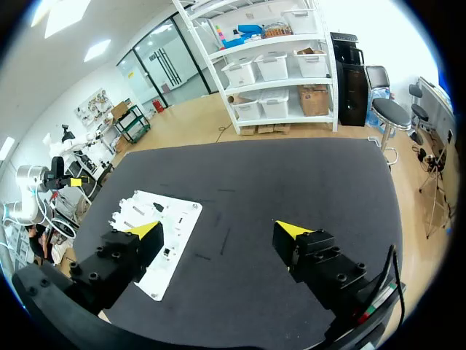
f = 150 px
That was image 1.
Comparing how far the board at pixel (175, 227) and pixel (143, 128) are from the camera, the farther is pixel (143, 128).
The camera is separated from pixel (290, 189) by 30.1 cm.
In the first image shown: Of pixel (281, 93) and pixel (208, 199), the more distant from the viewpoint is pixel (281, 93).
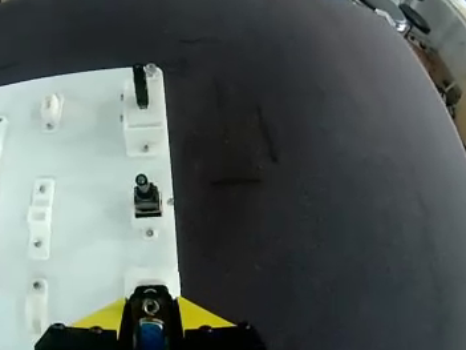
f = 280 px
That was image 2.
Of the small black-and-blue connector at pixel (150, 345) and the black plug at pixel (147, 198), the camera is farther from the black plug.
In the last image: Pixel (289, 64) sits 28.6 cm from the camera.
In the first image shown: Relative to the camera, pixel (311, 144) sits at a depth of 35.4 cm.
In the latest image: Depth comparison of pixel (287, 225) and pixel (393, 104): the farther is pixel (393, 104).
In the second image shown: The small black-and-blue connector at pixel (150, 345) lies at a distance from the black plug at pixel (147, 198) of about 9.0 cm.
